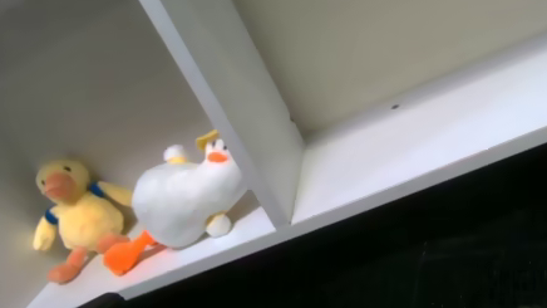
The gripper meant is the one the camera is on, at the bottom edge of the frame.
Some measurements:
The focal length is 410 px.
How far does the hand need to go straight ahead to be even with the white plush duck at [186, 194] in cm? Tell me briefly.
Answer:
Roughly 22.3 centimetres.
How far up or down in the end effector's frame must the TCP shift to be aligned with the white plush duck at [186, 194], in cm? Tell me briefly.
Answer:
It's 10.2 centimetres down.
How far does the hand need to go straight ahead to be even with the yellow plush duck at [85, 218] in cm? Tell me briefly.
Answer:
Roughly 29.1 centimetres.
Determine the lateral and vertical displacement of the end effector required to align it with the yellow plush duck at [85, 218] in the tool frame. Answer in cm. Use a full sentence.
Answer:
Move the gripper 26.5 centimetres to the left and 17.4 centimetres down.
